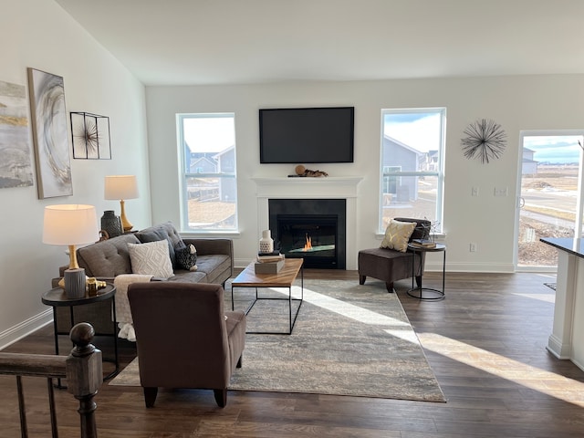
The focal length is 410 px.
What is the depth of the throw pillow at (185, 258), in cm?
441.0
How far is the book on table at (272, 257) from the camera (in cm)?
415.6
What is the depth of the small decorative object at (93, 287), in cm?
293.0
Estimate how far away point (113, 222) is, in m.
4.379
